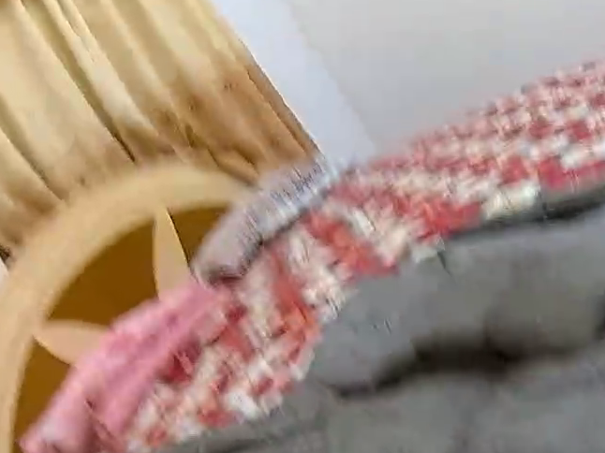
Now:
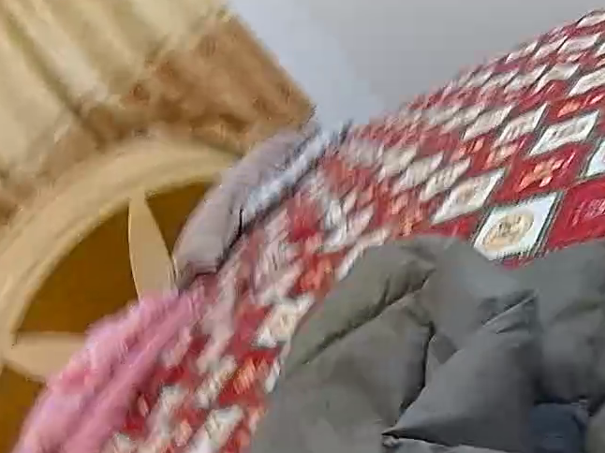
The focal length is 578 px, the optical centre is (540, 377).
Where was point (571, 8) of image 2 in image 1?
[549, 68]
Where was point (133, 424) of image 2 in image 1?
[174, 375]
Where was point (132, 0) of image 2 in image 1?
[164, 34]
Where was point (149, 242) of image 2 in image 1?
[172, 252]
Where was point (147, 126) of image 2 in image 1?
[173, 149]
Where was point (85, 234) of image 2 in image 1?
[115, 239]
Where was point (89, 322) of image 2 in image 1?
[113, 316]
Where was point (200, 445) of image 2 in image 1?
[257, 365]
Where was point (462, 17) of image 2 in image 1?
[452, 74]
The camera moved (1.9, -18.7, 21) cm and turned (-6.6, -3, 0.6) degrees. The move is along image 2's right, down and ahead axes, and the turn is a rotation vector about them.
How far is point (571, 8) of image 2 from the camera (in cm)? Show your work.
Match in image 1: (549, 68)
Lens distortion: too large to triangulate
Depth ~ 185.4 cm
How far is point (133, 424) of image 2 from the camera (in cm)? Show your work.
Match in image 1: (174, 375)
Lens distortion: too large to triangulate
Depth ~ 81.3 cm
